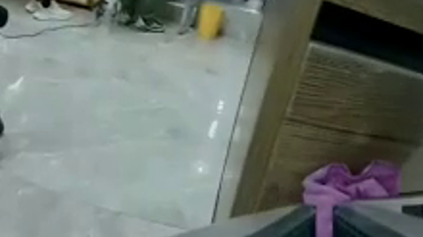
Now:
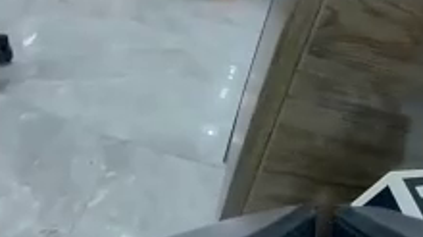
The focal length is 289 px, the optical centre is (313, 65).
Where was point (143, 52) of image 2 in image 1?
[129, 115]
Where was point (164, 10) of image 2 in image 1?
[147, 64]
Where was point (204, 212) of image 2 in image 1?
out of view
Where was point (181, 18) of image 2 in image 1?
[165, 72]
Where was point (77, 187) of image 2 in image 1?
out of view
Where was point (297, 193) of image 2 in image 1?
out of view
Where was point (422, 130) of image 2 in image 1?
out of view
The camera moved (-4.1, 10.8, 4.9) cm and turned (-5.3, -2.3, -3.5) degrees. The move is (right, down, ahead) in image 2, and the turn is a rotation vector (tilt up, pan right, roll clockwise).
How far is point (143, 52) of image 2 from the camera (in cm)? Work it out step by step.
Match in image 1: (129, 115)
Lens distortion: too large to triangulate
Depth ≈ 105.2 cm
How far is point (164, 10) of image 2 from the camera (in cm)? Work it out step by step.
Match in image 1: (147, 64)
Lens distortion: too large to triangulate
Depth ≈ 154.0 cm
